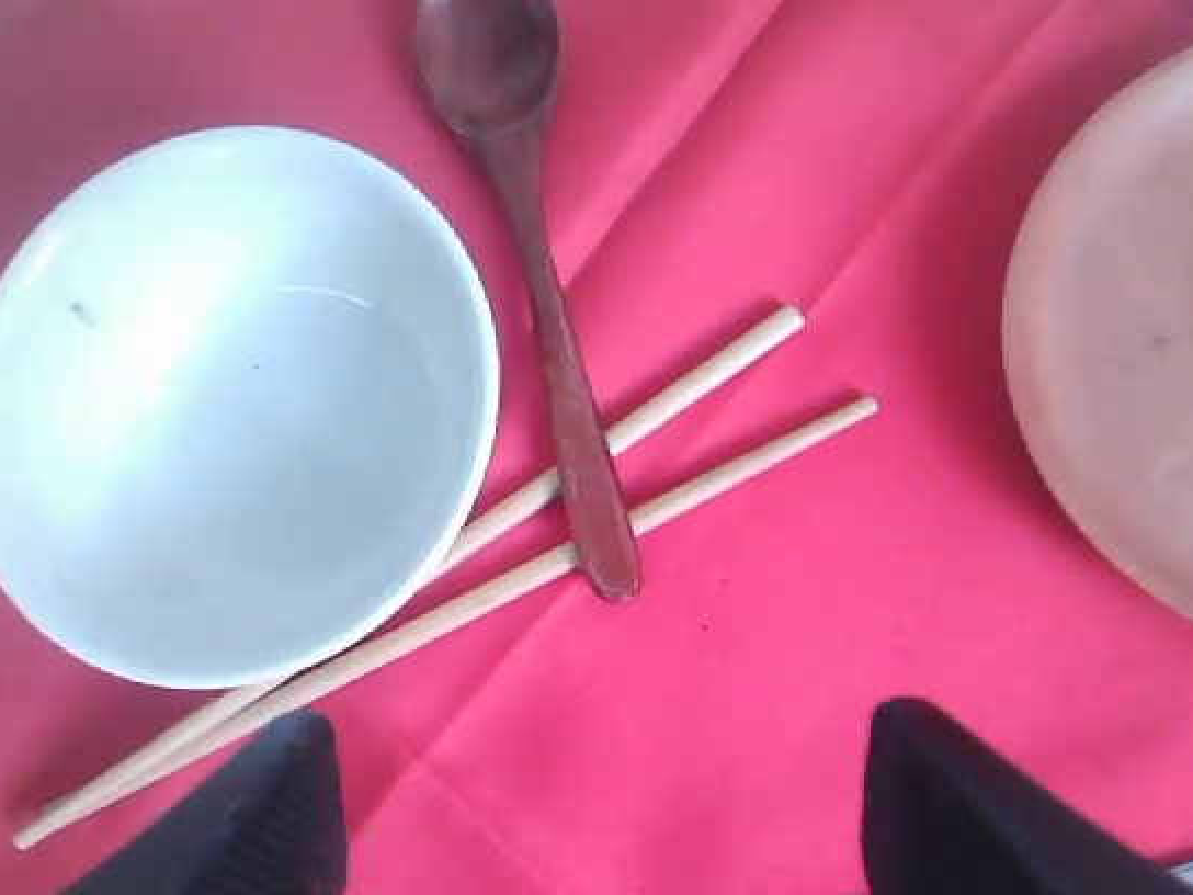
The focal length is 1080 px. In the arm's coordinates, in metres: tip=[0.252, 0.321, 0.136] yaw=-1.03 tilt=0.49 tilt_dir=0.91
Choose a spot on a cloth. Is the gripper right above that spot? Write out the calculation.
Cloth: pixel (588, 779)
Spot straight below the gripper: (696, 682)
Offset right in the image ≈ -0.027 m
Offset up in the image ≈ -0.025 m
Image right, in the arm's axes = (cos(yaw), sin(yaw)) = (cos(-1.03), sin(-1.03)) = (0.515, -0.857)
Image up, in the arm's axes = (-sin(yaw), cos(yaw)) = (0.857, 0.515)
Move = offset right * image right + offset up * image up = -0.027 * (0.515, -0.857) + (-0.025) * (0.857, 0.515) = (-0.035, 0.010) m
New position = tip + move = (0.252, 0.321) + (-0.035, 0.010) = (0.217, 0.331) m
Distance to move = sqrt((-0.035)^2 + 0.010^2) = 0.036 m
Lined up (within 0.02 m)? 0.036 >= 0.02, so no
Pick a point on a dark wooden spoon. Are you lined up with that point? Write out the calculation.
Dark wooden spoon: pixel (487, 53)
Spot straight below the gripper: (696, 682)
Offset right in the image ≈ -0.060 m
Offset up in the image ≈ 0.169 m
Image right, in the arm's axes = (cos(yaw), sin(yaw)) = (cos(-1.03), sin(-1.03)) = (0.515, -0.857)
Image up, in the arm's axes = (-sin(yaw), cos(yaw)) = (0.857, 0.515)
Move = offset right * image right + offset up * image up = -0.060 * (0.515, -0.857) + 0.169 * (0.857, 0.515) = (0.114, 0.138) m
New position = tip + move = (0.252, 0.321) + (0.114, 0.138) = (0.366, 0.459) m
Distance to move = sqrt(0.114^2 + 0.138^2) = 0.179 m
Lined up (within 0.02 m)? 0.179 >= 0.02, so no
